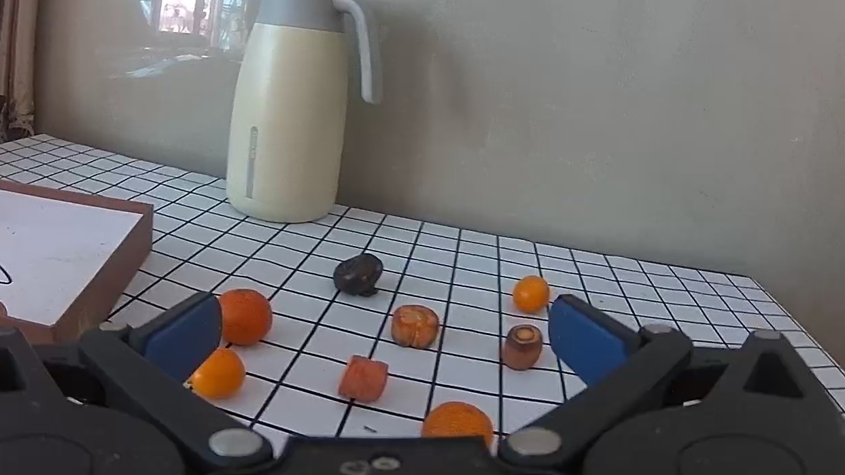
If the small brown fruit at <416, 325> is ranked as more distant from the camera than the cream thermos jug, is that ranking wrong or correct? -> wrong
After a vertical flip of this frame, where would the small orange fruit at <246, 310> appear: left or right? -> left
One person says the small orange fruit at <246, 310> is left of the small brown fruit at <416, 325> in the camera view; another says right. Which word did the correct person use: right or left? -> left
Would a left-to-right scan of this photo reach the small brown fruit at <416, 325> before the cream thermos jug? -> no
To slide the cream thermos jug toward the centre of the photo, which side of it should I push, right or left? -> left
